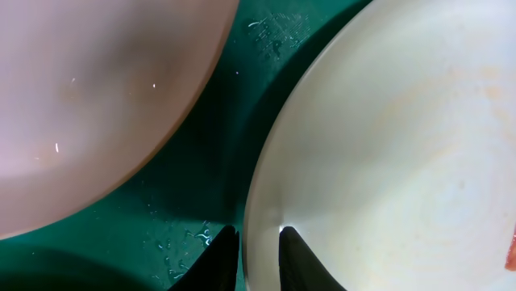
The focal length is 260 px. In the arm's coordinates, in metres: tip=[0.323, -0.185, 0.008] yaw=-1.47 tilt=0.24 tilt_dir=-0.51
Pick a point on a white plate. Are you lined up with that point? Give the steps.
White plate: pixel (385, 172)
Where the gripper would land: (255, 233)
Error right in the picture ≈ 0.052 m
Error up in the picture ≈ 0.022 m
Picture right, in the arm's axes = (cos(yaw), sin(yaw)) = (cos(-1.47), sin(-1.47)) = (0.101, -0.995)
Picture up, in the arm's axes = (-sin(yaw), cos(yaw)) = (0.995, 0.101)
Move = error right × picture right + error up × picture up = 0.052 × (0.101, -0.995) + 0.022 × (0.995, 0.101) = (0.027, -0.050) m
Goal = tip + move = (0.323, -0.185) + (0.027, -0.050) = (0.350, -0.235) m
Distance to move = √(0.027² + (-0.050)²) = 0.057 m
Lined up (within 0.02 m)? 0.057 ≥ 0.02, so no
